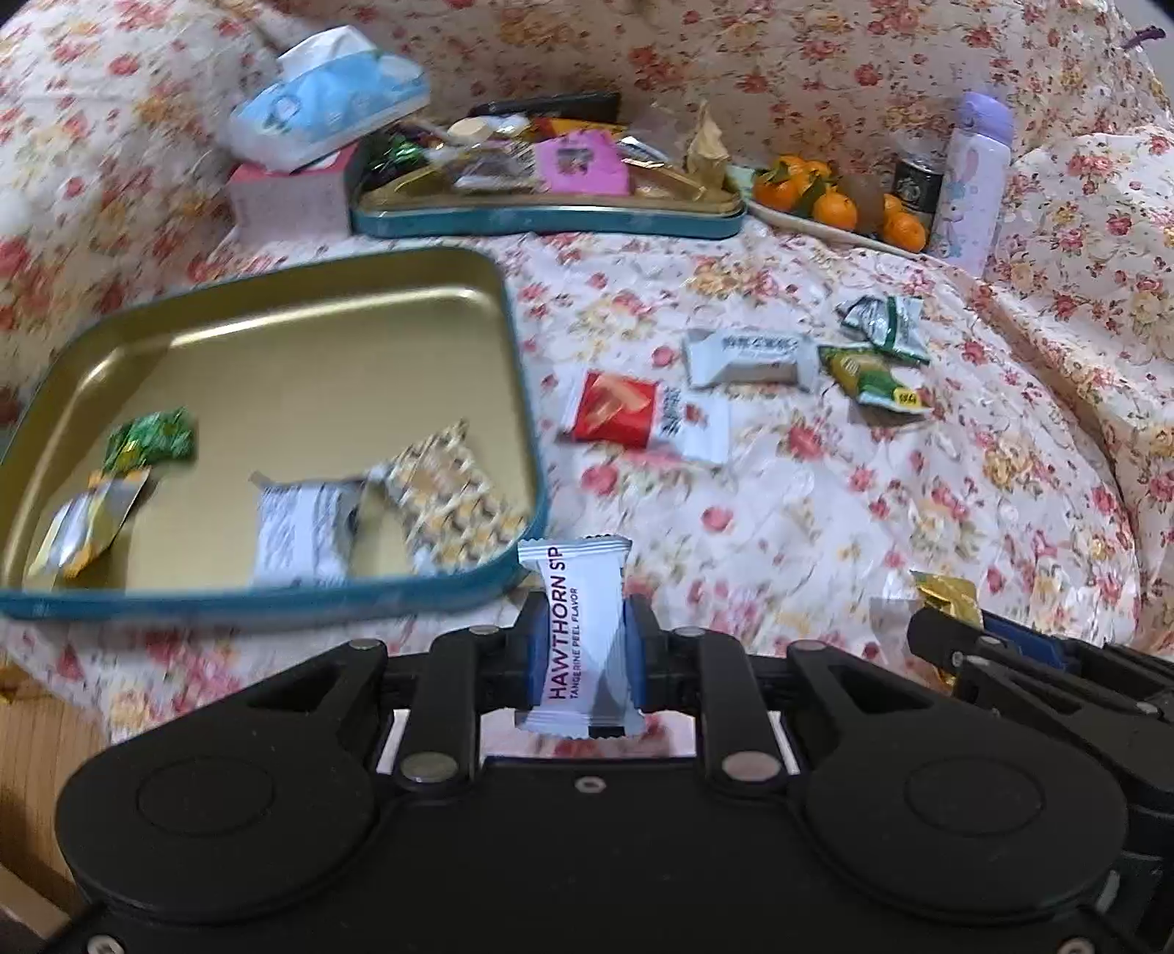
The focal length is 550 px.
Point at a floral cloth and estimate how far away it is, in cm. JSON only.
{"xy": [843, 514], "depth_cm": 24.5}
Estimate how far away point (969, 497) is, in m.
0.26
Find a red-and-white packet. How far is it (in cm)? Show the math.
Pixel: (638, 414)
Edges: (567, 401), (729, 431)
Span in pixels = sqrt((729 - 567)^2 + (431 - 401)^2) = 165 px
Physical span ≈ 7.9 cm
Distance from the camera = focal length * physical span / span in pixels = 550 * 7.9 / 165 = 26.3 cm
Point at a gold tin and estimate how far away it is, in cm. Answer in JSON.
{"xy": [330, 352], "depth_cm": 27.8}
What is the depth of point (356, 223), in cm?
36.1
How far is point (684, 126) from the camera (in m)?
0.45
